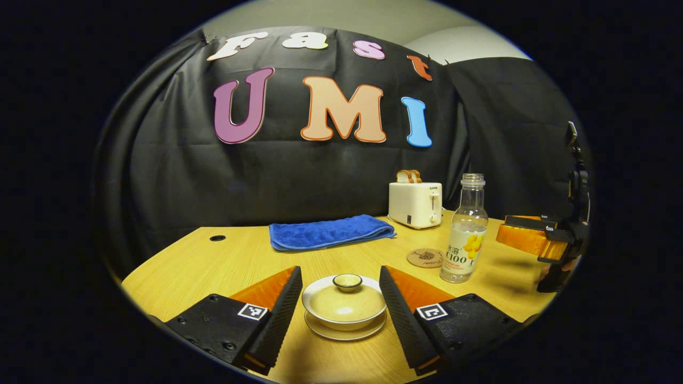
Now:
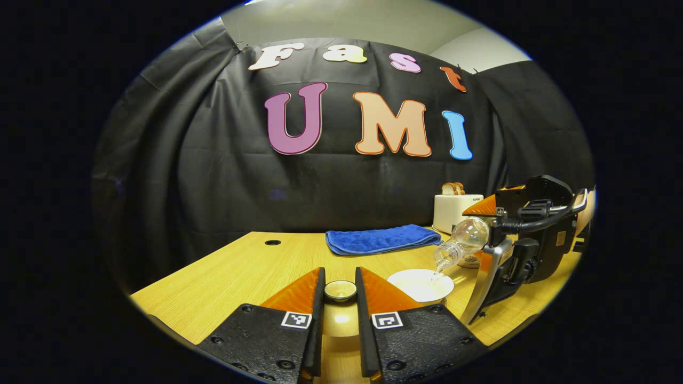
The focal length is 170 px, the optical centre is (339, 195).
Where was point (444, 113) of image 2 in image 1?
[403, 99]
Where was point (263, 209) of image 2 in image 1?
[210, 203]
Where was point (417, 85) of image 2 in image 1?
[377, 71]
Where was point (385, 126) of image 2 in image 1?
[335, 110]
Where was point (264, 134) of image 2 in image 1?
[210, 123]
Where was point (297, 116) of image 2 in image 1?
[242, 103]
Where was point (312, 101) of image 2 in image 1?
[258, 87]
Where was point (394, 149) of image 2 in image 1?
[343, 135]
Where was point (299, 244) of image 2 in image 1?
[243, 239]
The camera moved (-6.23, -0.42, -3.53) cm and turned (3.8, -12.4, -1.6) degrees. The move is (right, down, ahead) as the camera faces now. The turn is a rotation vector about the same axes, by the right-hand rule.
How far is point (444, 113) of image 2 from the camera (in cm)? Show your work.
Match in image 1: (403, 99)
Lens distortion: too large to triangulate
Depth by eye ≈ 61.7 cm
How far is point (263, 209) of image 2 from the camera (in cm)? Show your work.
Match in image 1: (210, 203)
Lens distortion: too large to triangulate
Depth by eye ≈ 61.7 cm
